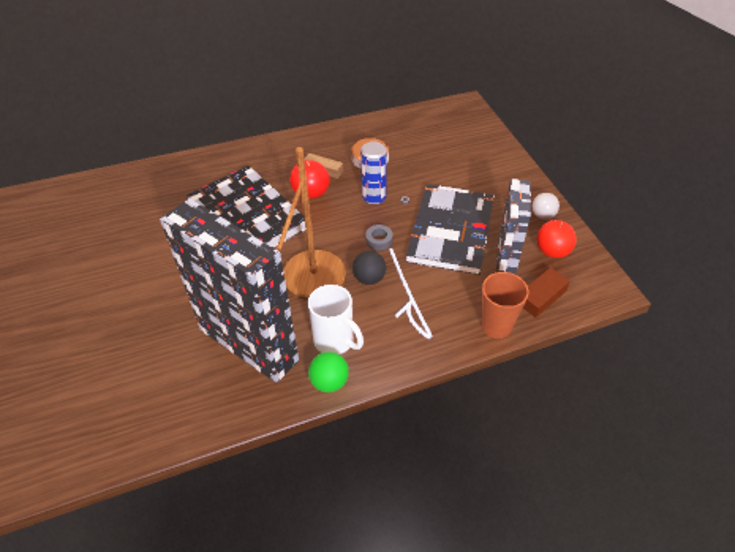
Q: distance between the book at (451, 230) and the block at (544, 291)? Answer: 23.8 centimeters
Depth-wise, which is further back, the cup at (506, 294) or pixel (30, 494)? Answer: The cup at (506, 294)
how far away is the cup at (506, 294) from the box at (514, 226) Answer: 12.4 centimeters
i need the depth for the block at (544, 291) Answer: 117.2 centimeters
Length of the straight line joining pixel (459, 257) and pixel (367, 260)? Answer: 19.3 centimeters
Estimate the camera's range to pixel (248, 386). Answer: 108.9 centimeters
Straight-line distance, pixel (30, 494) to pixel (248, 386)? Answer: 34.4 centimeters
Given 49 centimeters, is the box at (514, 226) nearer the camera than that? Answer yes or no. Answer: No
